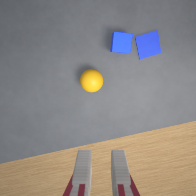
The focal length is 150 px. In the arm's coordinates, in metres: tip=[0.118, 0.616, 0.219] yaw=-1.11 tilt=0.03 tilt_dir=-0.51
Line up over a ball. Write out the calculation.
Ball: at (91, 80)
Going straight down, the gripper lands at: (98, 78)
Error right in the picture ≈ -0.015 m
Error up in the picture ≈ -0.003 m
Picture right, in the arm's axes = (cos(yaw), sin(yaw)) = (cos(-1.11), sin(-1.11)) = (0.445, -0.896)
Picture up, in the arm's axes = (-sin(yaw), cos(yaw)) = (0.896, 0.445)
Move = error right * picture right + error up * picture up = -0.015 * (0.445, -0.896) + (-0.003) * (0.896, 0.445) = (-0.009, 0.012) m
Target = tip + move = (0.118, 0.616) + (-0.009, 0.012) = (0.109, 0.628) m
Length of the move = sqrt((-0.009)^2 + 0.012^2) = 0.015 m
Already lined up (within 0.02 m)? 0.015 < 0.02, so yes
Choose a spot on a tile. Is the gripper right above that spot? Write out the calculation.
Tile: at (148, 44)
Going straight down, the gripper lands at: (98, 78)
Error right in the picture ≈ 0.123 m
Error up in the picture ≈ 0.075 m
Picture right, in the arm's axes = (cos(yaw), sin(yaw)) = (cos(-1.11), sin(-1.11)) = (0.445, -0.896)
Picture up, in the arm's axes = (-sin(yaw), cos(yaw)) = (0.896, 0.445)
Move = error right * picture right + error up * picture up = 0.123 * (0.445, -0.896) + 0.075 * (0.896, 0.445) = (0.122, -0.077) m
Target = tip + move = (0.118, 0.616) + (0.122, -0.077) = (0.240, 0.539) m
Length of the move = sqrt(0.122^2 + (-0.077)^2) = 0.144 m
Lined up (within 0.02 m)? 0.144 >= 0.02, so no
